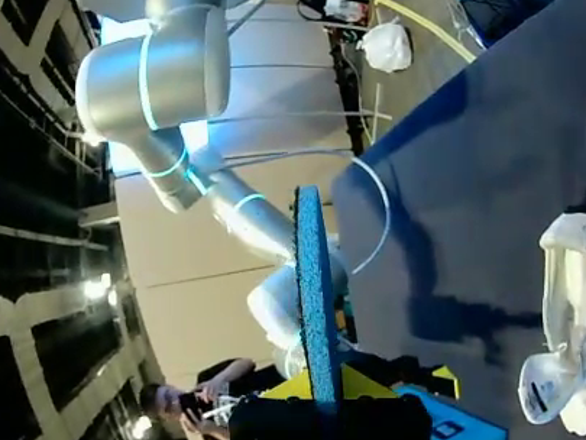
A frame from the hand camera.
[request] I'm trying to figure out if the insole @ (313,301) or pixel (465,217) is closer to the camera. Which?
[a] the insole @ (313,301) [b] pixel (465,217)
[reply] a
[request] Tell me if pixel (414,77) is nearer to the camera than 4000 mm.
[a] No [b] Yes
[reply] b
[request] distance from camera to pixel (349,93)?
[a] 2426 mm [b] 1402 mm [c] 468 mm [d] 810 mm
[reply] a
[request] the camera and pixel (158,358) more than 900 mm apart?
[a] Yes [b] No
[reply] a
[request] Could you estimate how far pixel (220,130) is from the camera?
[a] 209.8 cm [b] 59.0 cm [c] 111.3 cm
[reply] a
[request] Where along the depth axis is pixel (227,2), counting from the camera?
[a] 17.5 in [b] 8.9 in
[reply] a
